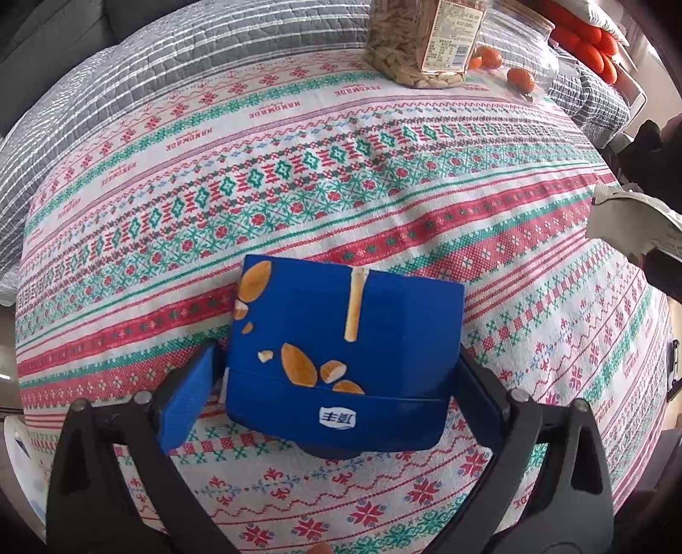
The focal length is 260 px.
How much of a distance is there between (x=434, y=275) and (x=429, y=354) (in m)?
0.045

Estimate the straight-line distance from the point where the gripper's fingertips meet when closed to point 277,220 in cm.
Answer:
6.6

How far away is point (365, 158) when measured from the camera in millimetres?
151

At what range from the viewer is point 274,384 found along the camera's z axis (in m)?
0.088

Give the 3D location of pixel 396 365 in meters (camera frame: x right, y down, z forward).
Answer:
(0.024, 0.035, 0.089)

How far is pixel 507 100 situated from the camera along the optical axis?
195 millimetres

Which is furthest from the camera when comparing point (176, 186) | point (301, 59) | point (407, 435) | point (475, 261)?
point (301, 59)

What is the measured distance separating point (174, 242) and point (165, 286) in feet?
0.085

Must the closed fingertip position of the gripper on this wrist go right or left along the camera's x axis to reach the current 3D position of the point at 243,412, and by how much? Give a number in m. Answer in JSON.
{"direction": "left", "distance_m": 0.033}

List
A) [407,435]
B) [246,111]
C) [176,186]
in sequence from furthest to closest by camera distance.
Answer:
[246,111]
[176,186]
[407,435]

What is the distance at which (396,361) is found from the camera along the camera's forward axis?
8.9 centimetres

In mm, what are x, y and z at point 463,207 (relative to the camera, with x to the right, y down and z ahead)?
(77, -35, 135)

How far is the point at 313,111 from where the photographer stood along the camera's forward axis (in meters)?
0.169

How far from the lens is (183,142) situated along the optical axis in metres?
0.161

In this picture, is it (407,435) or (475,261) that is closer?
(407,435)

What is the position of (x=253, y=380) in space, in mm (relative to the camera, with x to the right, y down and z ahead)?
(-29, 42, 89)

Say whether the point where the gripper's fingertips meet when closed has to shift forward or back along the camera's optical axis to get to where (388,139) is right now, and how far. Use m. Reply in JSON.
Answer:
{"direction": "forward", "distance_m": 0.025}

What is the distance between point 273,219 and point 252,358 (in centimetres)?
7.4

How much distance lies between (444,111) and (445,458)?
0.238 meters

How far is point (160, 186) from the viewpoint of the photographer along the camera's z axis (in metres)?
0.146

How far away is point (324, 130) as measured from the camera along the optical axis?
16.1 cm

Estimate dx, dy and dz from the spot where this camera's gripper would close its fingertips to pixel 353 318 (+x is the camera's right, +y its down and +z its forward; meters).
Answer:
(0.009, -0.016, -0.036)

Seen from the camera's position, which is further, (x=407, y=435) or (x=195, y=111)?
(x=195, y=111)

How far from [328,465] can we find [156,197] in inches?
7.26

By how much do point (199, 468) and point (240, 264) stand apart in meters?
0.108

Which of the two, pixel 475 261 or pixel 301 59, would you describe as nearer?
pixel 475 261

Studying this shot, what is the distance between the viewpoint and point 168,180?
0.148 meters
